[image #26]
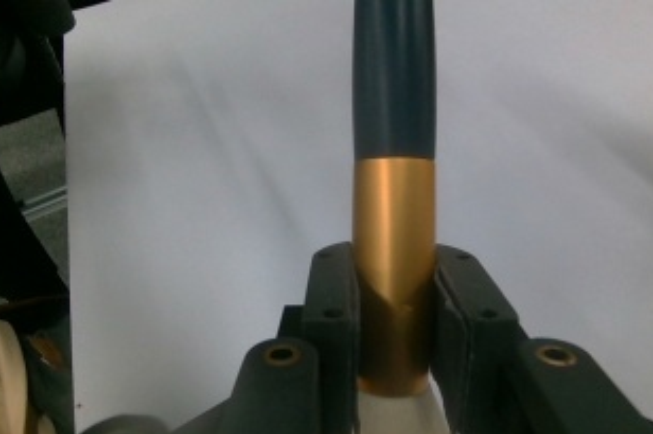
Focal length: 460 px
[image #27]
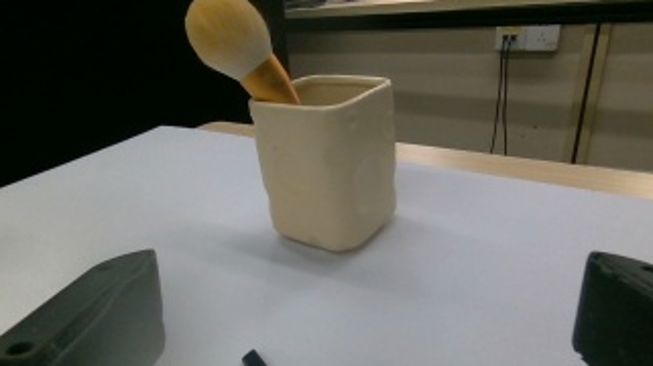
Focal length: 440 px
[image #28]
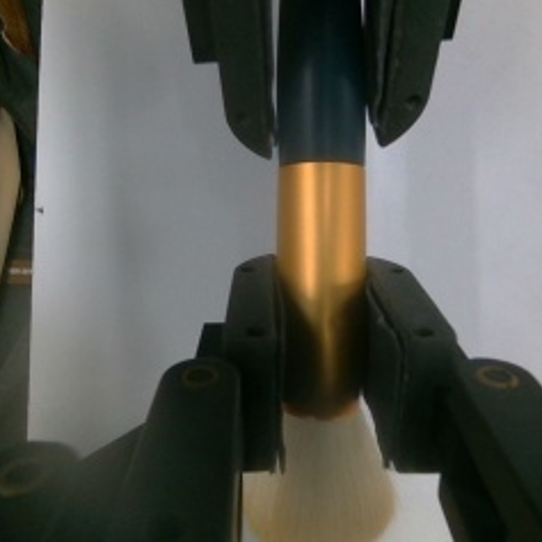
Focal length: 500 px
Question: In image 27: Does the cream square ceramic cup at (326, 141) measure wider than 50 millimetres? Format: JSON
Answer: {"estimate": true}

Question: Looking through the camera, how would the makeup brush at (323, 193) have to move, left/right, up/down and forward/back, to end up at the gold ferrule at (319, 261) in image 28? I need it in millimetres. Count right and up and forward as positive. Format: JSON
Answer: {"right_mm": -1, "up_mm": -11, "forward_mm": 2}

